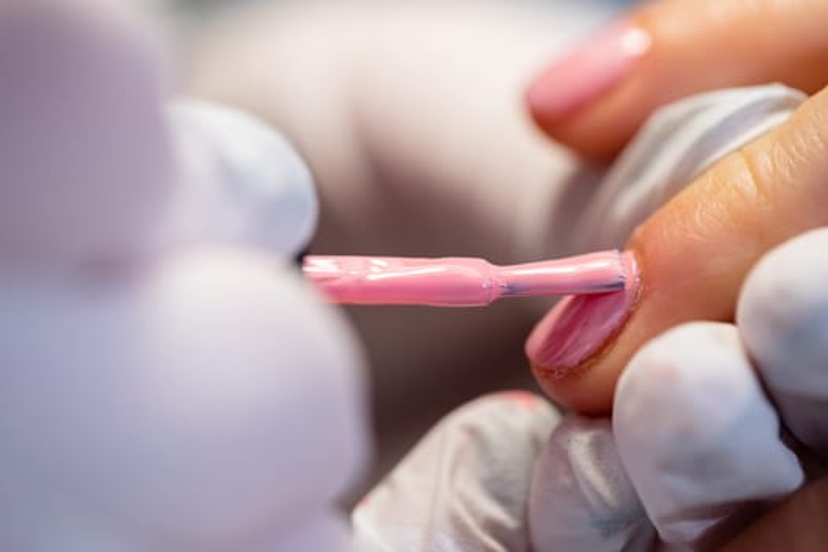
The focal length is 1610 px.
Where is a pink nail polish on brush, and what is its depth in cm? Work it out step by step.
Pixel: (461, 279)
Endpoints: (306, 276), (628, 276)
Size in pixels = 628 − 306 = 322 px
True size ≈ 2.8 cm
Depth = focal length × true size ÷ size in pixels = 1610 × 2.8 ÷ 322 = 14.0 cm
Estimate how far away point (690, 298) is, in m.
0.140
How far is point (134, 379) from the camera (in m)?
0.108
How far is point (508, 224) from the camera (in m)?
0.207
